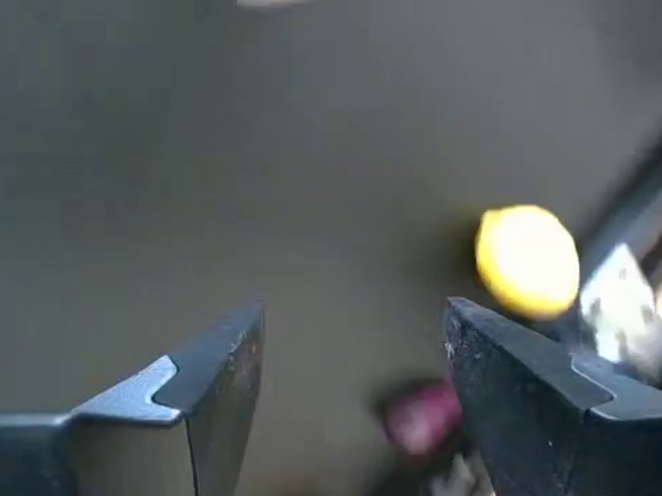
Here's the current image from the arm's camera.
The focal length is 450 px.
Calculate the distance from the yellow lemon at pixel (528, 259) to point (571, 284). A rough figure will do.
3 centimetres

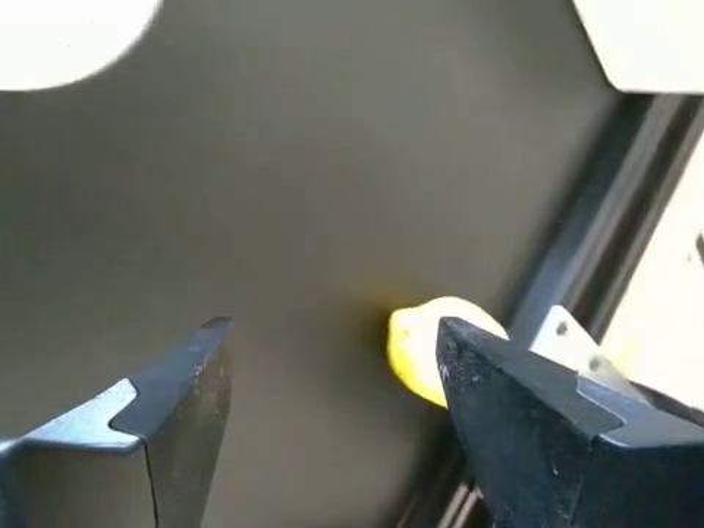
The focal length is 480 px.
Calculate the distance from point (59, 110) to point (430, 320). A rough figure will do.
17 centimetres

